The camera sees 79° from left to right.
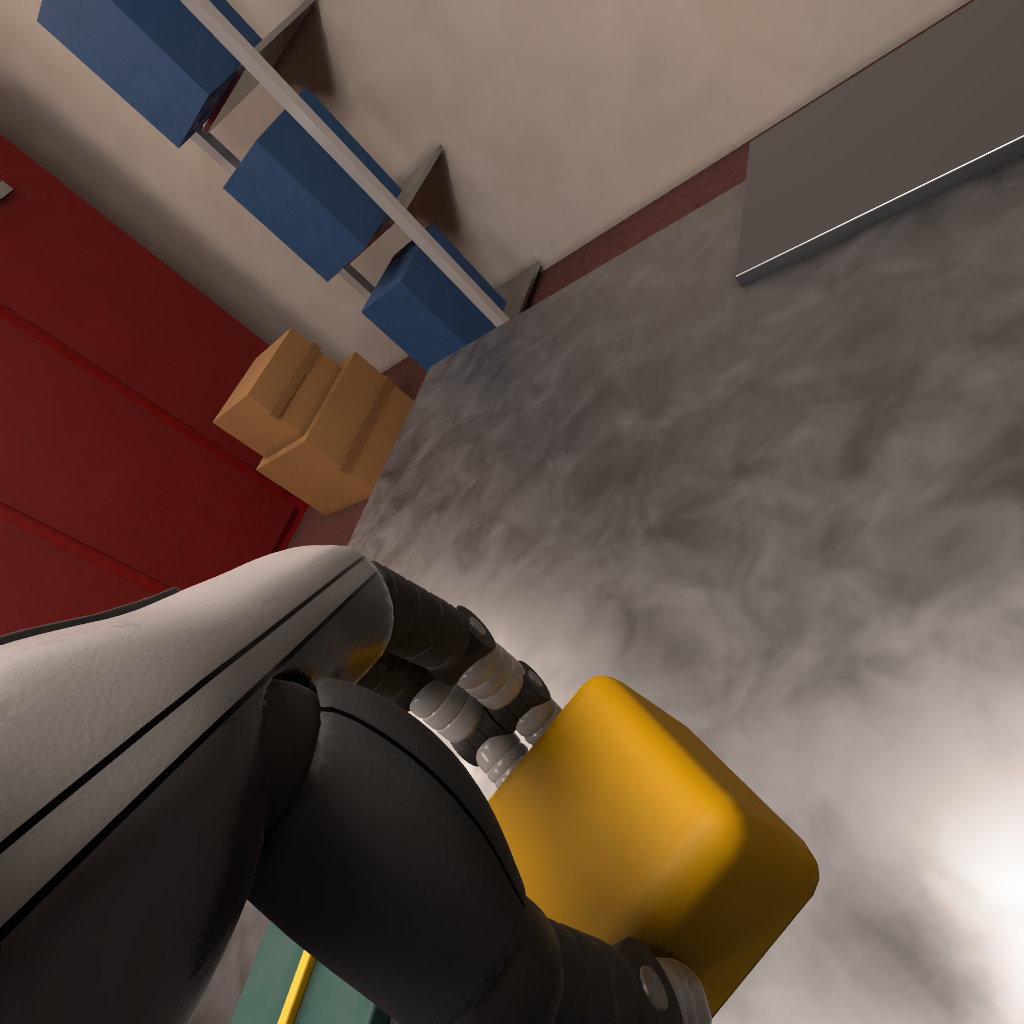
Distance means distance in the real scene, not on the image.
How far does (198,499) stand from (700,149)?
287.2 cm

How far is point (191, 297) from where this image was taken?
342.4 cm

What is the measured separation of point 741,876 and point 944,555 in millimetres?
267

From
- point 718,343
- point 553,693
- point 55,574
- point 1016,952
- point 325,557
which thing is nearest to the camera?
point 325,557

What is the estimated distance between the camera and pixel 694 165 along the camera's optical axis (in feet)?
8.569

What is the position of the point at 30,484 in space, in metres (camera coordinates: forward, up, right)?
(2.733, 0.121, -2.116)

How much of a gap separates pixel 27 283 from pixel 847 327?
3.601m

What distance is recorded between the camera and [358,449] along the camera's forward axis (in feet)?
9.938

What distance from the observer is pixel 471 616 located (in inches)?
6.87

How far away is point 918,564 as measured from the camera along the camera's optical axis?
32.8 centimetres

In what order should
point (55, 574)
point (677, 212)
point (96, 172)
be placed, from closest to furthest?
point (677, 212) < point (55, 574) < point (96, 172)

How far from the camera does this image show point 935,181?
45.8 cm

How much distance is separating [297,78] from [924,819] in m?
3.398

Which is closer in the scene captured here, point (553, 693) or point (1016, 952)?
point (1016, 952)

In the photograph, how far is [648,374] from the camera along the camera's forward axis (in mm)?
596

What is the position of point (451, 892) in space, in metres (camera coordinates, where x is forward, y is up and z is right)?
(0.079, -0.049, -0.008)

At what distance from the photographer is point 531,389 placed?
2.450 feet

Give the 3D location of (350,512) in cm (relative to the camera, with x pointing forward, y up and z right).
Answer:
(318.9, -0.3, -82.8)

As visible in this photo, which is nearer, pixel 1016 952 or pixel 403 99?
pixel 1016 952

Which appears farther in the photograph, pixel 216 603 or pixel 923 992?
pixel 923 992

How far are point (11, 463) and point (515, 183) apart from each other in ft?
8.394

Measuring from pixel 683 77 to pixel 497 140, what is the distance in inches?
31.82

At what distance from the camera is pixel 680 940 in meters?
0.126
